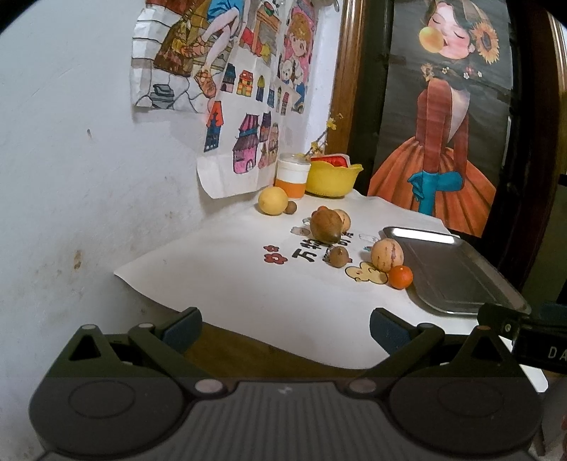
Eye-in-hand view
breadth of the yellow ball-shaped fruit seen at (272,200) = 5.9cm
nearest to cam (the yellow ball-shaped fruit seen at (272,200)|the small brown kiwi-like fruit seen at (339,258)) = The small brown kiwi-like fruit
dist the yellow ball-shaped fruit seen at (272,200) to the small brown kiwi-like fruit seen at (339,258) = 20.8cm
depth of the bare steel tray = 35.9cm
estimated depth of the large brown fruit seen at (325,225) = 39.7cm
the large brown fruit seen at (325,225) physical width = 5.0cm
